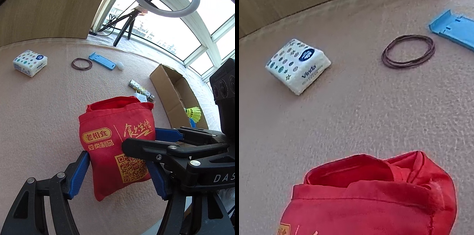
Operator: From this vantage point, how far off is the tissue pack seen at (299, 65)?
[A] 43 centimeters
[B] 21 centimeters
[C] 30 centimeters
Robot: [C]
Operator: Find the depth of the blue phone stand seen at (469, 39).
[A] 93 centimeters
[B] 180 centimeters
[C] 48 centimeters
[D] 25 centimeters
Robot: [D]
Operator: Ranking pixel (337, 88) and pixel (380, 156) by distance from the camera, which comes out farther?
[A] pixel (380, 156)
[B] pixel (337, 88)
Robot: [B]
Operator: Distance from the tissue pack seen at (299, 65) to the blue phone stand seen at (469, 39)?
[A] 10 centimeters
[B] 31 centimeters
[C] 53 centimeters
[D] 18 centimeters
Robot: [D]
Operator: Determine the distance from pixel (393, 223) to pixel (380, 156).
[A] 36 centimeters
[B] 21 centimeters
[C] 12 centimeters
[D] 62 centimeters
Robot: [C]
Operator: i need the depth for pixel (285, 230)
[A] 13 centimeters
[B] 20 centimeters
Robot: [A]
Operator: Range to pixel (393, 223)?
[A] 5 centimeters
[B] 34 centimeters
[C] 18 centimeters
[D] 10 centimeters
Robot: [D]
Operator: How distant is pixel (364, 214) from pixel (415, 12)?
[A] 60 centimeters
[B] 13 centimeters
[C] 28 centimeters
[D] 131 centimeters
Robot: [C]
